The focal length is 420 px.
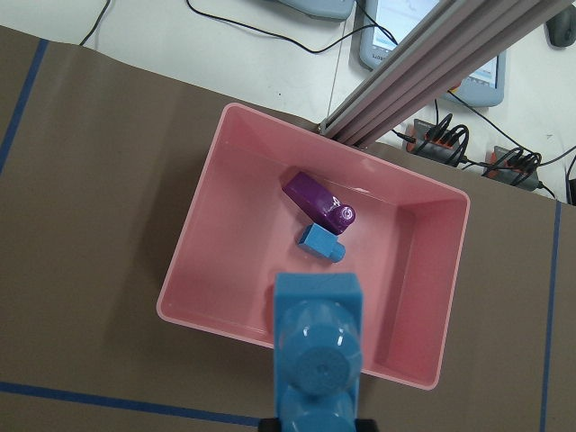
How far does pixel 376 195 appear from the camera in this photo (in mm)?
594

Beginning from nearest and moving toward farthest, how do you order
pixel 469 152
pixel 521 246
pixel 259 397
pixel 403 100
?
pixel 403 100 < pixel 259 397 < pixel 521 246 < pixel 469 152

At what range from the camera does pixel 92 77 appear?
1.707ft

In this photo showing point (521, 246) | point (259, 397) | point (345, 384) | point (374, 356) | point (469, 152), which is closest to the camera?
point (345, 384)

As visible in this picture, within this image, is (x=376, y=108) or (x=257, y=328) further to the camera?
(x=257, y=328)

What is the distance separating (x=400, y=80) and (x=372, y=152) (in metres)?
0.205

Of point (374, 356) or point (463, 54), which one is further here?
point (374, 356)

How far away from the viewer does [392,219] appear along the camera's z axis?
0.605 metres

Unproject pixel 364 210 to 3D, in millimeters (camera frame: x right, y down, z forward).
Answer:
(107, -12, 595)

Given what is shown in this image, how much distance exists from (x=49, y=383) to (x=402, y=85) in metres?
0.490

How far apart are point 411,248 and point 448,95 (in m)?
0.334

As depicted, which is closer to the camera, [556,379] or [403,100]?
[403,100]

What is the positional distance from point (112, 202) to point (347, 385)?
0.444 m

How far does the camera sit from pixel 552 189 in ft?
2.738

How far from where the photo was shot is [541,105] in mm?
868

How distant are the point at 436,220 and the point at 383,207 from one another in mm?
74

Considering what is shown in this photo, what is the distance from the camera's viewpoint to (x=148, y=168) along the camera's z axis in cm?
52.2

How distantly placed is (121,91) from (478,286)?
571 mm

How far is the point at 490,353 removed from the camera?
61.7 cm

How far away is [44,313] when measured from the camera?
46.5 cm

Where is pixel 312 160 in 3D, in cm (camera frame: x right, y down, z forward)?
(3.1, -7.5, 54.1)

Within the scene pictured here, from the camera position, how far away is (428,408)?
1.890 ft

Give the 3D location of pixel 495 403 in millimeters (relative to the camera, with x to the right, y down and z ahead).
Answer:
(301, 269, 607)
